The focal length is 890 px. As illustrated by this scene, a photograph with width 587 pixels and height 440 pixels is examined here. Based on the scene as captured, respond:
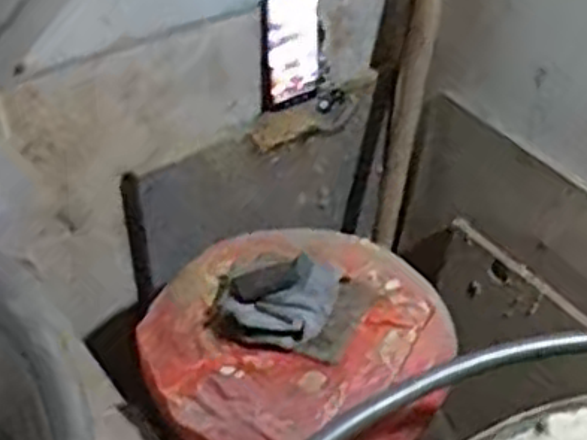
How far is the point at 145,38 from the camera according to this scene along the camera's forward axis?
39.89 inches

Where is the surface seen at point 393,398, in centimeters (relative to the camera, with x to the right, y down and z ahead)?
(8.3, 14.8, 73.1)

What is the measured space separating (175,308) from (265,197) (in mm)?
309

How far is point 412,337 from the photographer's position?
0.92 meters

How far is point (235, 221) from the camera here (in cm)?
121.0

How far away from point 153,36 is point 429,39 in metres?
0.39

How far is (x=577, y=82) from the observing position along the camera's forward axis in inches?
43.85

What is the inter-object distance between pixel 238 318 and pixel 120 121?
309mm

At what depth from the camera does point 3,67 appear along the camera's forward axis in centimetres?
92.2

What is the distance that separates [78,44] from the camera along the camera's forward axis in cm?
96.2

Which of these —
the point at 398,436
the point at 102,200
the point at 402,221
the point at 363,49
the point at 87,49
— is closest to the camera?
the point at 398,436

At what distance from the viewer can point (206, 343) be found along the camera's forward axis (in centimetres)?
91.5

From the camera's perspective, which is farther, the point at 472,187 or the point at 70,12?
the point at 472,187

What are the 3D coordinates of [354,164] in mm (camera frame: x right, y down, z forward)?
(92, -83, 1332)

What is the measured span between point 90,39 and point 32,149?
0.14 m

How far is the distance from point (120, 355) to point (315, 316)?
0.40 m

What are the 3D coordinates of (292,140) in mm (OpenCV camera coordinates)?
(-2, -107, 1205)

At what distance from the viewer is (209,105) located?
1.11m

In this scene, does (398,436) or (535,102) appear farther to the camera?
(535,102)

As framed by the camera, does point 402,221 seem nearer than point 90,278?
No

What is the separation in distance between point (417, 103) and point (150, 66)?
0.40 meters

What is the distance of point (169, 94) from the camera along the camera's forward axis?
1.07 meters

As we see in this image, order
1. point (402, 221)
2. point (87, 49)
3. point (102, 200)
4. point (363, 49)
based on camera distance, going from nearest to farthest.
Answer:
point (87, 49) → point (102, 200) → point (363, 49) → point (402, 221)
